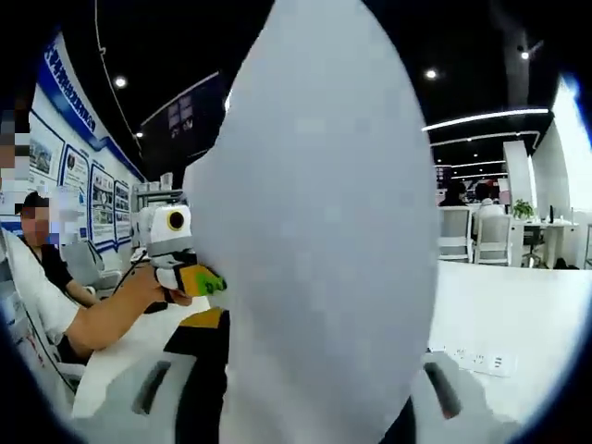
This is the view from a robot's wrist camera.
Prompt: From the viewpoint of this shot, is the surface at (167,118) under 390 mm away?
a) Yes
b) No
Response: b)

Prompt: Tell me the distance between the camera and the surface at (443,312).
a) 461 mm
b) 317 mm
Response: b)

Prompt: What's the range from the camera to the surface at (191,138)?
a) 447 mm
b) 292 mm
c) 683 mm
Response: c)

